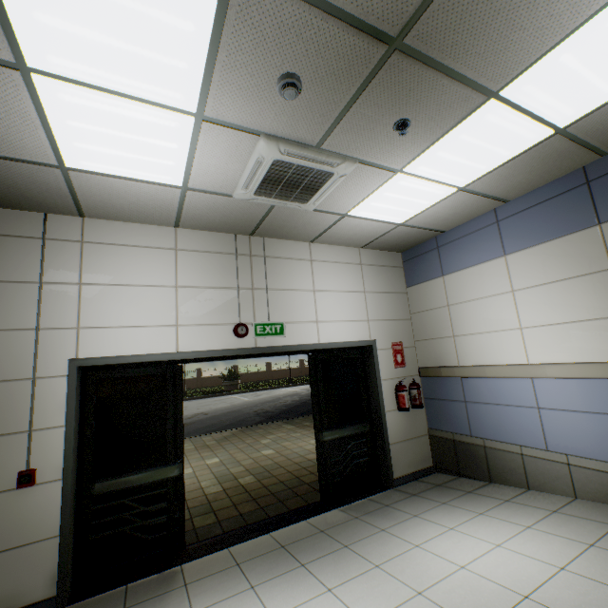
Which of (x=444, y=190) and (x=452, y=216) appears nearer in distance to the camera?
(x=444, y=190)

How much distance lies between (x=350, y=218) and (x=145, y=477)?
4016 mm

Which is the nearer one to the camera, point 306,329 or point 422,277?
point 306,329

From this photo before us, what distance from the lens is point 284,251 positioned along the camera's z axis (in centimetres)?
468

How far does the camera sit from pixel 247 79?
2004 millimetres

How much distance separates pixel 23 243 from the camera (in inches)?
128

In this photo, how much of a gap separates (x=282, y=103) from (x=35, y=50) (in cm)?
145

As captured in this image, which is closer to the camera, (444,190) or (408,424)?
(444,190)

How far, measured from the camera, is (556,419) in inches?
143

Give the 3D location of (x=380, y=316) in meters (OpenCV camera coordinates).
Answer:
(1.33, 0.22, 5.29)

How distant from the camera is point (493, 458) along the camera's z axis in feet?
14.0

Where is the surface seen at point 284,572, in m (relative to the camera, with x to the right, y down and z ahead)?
(-0.18, 2.51, 2.84)

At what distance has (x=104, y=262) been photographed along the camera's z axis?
356 centimetres

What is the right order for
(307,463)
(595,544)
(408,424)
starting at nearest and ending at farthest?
(595,544) → (408,424) → (307,463)

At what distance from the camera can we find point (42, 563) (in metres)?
2.83

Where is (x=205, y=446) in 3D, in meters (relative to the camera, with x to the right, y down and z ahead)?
(-2.64, 3.82, 8.17)

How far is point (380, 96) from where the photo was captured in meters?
2.23

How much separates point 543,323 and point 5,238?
20.3 ft

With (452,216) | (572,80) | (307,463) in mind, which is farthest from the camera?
(307,463)

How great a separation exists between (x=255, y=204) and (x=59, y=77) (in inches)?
76.9

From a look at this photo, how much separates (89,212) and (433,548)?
4970 millimetres

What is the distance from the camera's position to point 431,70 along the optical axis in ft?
6.77

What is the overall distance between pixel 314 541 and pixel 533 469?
2.86 meters
